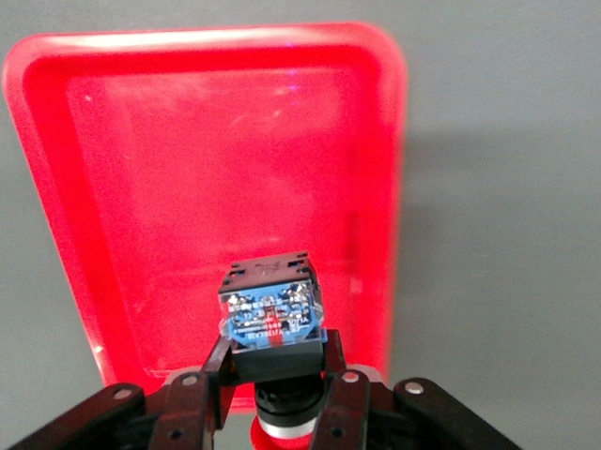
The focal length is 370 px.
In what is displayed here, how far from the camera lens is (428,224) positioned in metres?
0.310

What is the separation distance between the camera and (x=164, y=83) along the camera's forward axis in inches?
10.35

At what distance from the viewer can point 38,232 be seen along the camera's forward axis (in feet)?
1.014

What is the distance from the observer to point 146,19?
24.8 cm

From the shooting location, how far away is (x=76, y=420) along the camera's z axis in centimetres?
9.7

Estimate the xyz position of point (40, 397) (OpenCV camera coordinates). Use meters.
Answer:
(-0.279, 0.180, 0.384)

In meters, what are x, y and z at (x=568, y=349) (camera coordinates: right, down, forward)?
(0.268, 0.122, 0.365)

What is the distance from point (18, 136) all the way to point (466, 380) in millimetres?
451

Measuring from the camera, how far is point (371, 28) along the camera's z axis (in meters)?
0.228

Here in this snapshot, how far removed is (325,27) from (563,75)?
0.181m

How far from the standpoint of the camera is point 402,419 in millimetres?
104

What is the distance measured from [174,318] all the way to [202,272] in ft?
0.198

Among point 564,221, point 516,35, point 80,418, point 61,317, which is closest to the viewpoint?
point 80,418

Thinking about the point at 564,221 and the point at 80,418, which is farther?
the point at 564,221

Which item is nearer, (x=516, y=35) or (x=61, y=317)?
(x=516, y=35)

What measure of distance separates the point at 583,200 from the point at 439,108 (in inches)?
5.96

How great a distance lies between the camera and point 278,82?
26.3cm

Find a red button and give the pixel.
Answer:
(274, 442)
